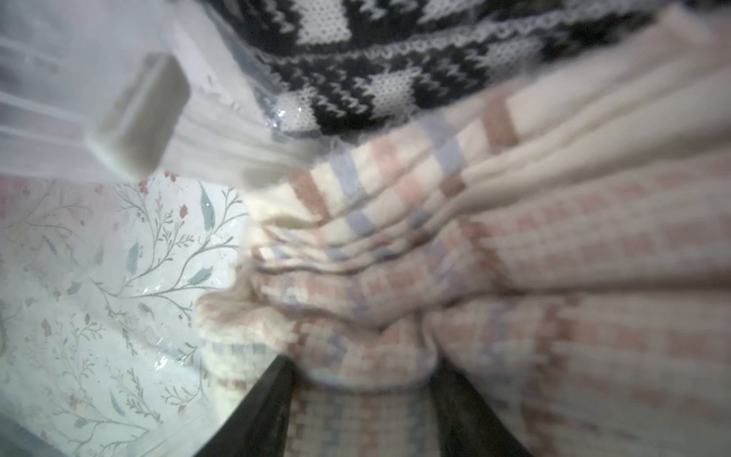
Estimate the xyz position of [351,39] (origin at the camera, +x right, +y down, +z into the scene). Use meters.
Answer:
(-0.004, -0.064, 0.094)

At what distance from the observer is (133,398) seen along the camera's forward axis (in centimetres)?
22.6

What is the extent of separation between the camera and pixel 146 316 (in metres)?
0.211

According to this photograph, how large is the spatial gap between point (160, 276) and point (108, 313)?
83mm

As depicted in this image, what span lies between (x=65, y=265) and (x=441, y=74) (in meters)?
0.360

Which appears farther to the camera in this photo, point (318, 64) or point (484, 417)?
point (318, 64)

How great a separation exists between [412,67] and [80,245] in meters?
0.317

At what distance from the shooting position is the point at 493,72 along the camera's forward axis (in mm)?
94

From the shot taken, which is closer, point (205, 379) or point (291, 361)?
point (291, 361)

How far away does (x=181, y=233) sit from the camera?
190mm

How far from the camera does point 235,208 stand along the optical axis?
171 mm

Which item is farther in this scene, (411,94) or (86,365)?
(86,365)

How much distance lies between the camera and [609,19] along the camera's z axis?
7.3 centimetres

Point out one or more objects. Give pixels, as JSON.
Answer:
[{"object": "white slider", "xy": [138, 119]}]

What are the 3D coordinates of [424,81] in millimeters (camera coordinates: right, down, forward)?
(25, -53, 102)

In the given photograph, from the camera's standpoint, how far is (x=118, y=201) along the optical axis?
211 mm

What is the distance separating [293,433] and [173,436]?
200mm

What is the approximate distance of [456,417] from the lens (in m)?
0.071
